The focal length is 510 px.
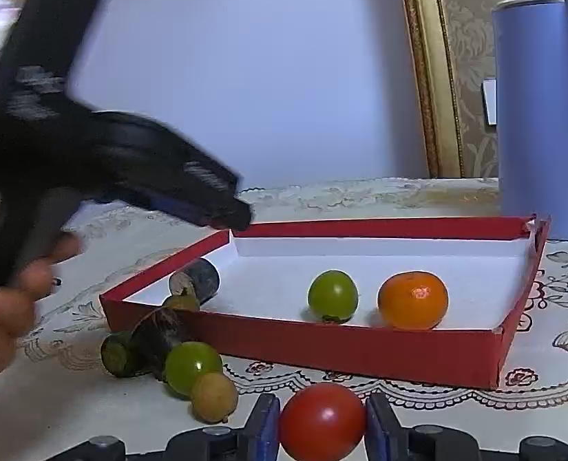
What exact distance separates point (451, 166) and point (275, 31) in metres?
0.501

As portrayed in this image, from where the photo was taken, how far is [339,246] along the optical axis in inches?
19.00

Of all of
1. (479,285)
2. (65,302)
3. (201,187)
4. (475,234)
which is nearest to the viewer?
(201,187)

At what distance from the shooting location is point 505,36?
43.4cm

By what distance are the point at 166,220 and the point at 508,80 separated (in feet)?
1.892

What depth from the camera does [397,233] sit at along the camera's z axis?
45.0 centimetres

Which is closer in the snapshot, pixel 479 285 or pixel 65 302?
pixel 479 285

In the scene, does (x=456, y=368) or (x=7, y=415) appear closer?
(x=456, y=368)

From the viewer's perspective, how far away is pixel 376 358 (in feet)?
0.891

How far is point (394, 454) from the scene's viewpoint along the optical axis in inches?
3.67

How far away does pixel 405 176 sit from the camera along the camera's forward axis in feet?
3.698

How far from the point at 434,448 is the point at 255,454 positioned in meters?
0.035

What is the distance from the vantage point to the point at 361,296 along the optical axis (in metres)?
0.388

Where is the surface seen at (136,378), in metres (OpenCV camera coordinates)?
(-0.102, 0.099, 0.333)

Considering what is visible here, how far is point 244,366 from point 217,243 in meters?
0.230

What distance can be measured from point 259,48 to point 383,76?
0.293 metres

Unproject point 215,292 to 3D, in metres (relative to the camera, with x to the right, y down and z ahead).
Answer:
(-0.060, 0.053, 0.445)

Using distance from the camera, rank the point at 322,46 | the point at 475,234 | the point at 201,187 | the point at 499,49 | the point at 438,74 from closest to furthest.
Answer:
the point at 201,187 → the point at 475,234 → the point at 499,49 → the point at 438,74 → the point at 322,46

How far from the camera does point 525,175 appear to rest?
44.5cm

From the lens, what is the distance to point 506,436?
20.3 centimetres

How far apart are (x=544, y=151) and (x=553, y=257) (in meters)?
0.101

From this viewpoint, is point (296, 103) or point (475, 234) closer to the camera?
point (475, 234)

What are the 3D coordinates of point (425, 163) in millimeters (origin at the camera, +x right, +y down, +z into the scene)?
(310, -153, 1107)
